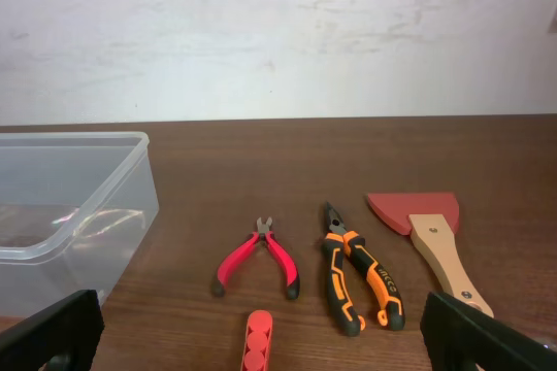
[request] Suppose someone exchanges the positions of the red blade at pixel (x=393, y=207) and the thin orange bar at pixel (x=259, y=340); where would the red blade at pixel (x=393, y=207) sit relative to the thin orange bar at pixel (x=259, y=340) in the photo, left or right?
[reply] Left.
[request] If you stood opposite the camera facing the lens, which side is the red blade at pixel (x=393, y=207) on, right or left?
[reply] Left.
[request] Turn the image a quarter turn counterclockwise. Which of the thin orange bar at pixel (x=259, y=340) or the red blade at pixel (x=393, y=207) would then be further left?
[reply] The red blade.
